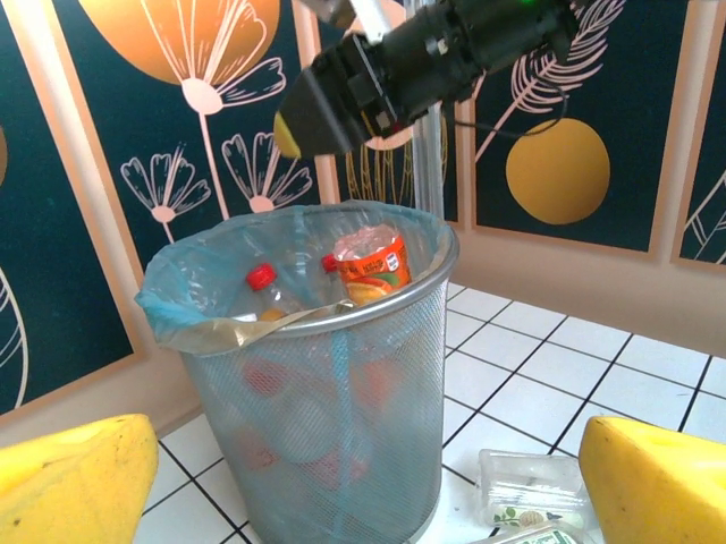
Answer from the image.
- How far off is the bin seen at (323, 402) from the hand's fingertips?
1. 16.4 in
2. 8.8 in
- 2
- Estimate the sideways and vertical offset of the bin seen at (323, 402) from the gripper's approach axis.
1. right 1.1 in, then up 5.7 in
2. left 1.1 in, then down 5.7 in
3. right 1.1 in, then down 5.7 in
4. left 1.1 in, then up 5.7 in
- 2
